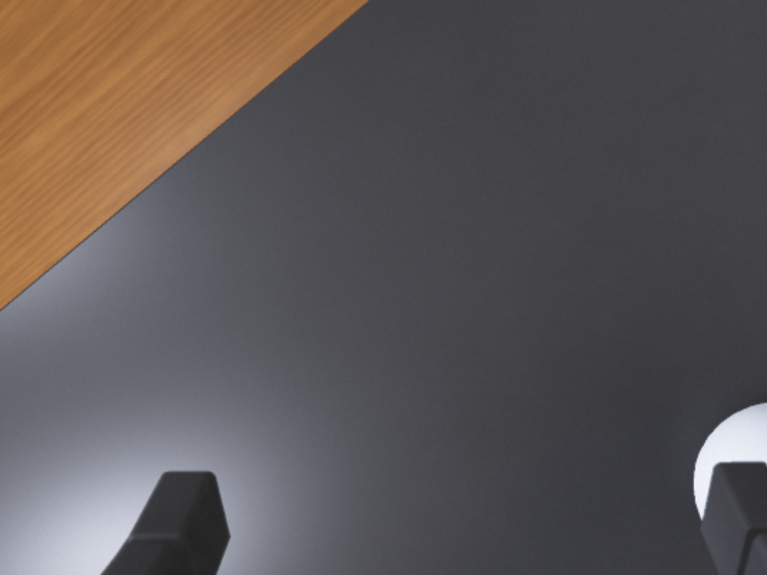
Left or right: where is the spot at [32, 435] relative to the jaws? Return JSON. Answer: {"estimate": "left"}
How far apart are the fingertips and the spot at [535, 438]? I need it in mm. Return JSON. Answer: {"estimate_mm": 122}
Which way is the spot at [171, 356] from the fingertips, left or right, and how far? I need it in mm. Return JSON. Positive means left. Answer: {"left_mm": 107}
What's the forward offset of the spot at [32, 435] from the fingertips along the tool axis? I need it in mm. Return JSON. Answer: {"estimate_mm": 139}
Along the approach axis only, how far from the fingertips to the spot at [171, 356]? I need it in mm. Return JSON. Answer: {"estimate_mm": 141}
